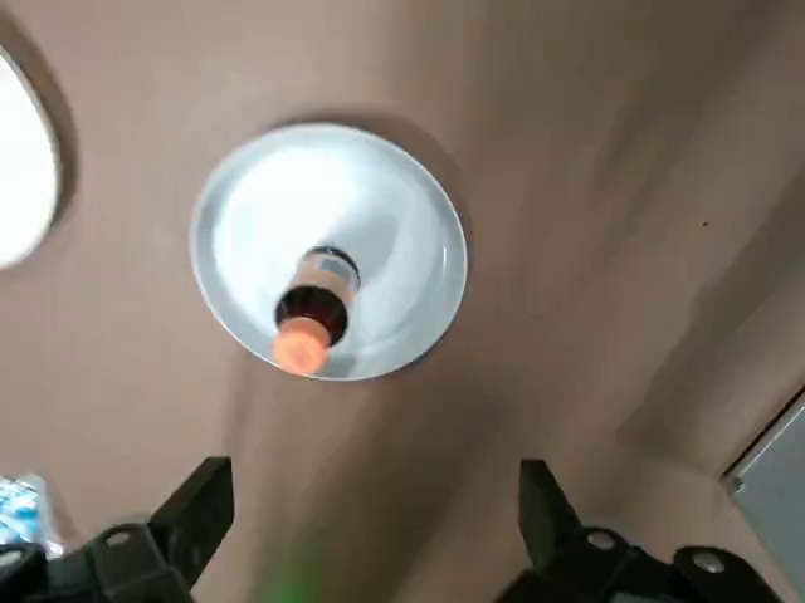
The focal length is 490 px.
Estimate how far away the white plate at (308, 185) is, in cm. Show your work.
Actual size ≈ 18.5 cm
Opposite edges: (197, 208), (462, 294)
Apparent size = sqrt((462 - 197)^2 + (294 - 208)^2) = 279 px
Distance from the camera = focal length * actual size / apparent size = 490 * 18.5 / 279 = 32.5 cm
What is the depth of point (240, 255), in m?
0.340
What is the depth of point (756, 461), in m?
0.413
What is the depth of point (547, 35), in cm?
27.9
